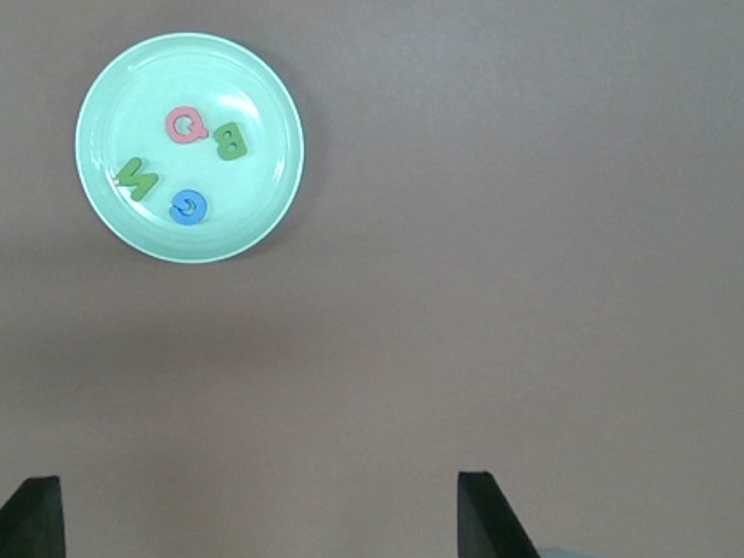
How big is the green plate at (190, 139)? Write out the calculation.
Physical size ≈ 19.7 cm
Opposite edges: (189, 33), (189, 261)
Size in pixels = 261 - 33 = 228 px
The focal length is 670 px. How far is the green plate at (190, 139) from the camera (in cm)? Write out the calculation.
Distance = focal length · physical size / size in pixels = 670 · 19.7 / 228 = 57.9 cm
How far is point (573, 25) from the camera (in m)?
0.58
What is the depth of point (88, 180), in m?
0.58
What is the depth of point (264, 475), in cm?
65.4
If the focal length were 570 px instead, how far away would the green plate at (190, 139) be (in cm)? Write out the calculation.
Distance = focal length · physical size / size in pixels = 570 · 19.7 / 228 = 49.2 cm
